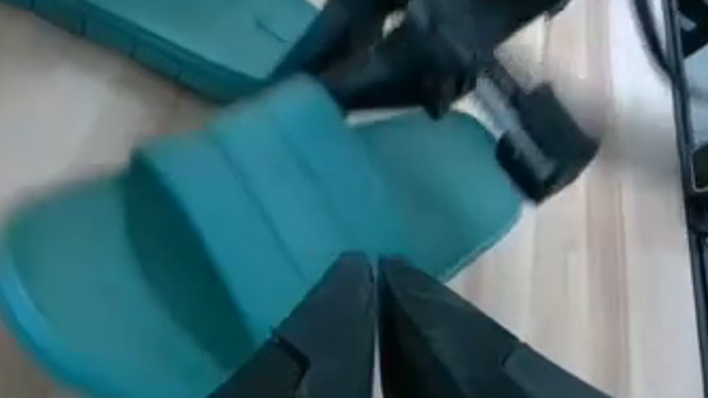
### Camera-to-point at <600, 39> range, in meters? Just the number.
0.575

### Pick the farther one: the point at <345, 375> or the point at <77, 177>.
point at <77, 177>

### how far apart the point at <24, 98> and the point at <7, 339>
Use meters. Just the number.
0.099

### Verify: the point at <279, 354> has smaller depth from the camera than the point at <7, 339>. (Y/N)
Y

